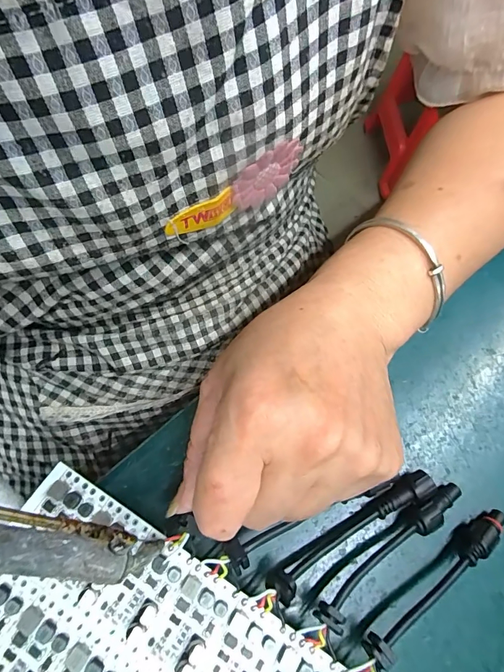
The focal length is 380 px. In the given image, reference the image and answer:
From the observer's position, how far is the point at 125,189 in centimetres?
14.9

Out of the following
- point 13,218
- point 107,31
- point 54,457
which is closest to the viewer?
point 107,31

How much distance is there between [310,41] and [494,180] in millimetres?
117

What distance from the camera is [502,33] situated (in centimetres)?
18.1

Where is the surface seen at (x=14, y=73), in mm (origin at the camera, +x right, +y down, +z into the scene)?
(-70, -77, 114)

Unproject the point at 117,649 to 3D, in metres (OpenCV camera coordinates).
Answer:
(-0.053, 0.123, 0.149)

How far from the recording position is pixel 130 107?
129 millimetres

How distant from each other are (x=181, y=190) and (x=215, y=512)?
0.127 metres

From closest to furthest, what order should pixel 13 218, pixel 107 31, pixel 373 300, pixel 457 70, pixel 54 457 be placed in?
pixel 107 31 → pixel 13 218 → pixel 373 300 → pixel 457 70 → pixel 54 457

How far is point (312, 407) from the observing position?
0.418 feet

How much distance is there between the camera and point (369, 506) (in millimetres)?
188

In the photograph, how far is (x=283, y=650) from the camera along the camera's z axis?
15.3 centimetres

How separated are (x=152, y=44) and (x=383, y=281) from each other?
0.127 metres

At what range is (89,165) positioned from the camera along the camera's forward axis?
13.8 cm

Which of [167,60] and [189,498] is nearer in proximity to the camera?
[167,60]

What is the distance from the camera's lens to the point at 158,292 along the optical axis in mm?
217

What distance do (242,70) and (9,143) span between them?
82 millimetres

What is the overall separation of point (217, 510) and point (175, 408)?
0.148 m

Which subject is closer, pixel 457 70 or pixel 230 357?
pixel 230 357

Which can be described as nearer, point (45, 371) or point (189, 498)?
point (189, 498)

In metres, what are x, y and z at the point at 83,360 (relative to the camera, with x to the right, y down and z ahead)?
(-0.110, 0.016, 0.251)

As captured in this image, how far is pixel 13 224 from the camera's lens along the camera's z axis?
14.9 centimetres

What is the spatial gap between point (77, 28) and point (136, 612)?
206 mm
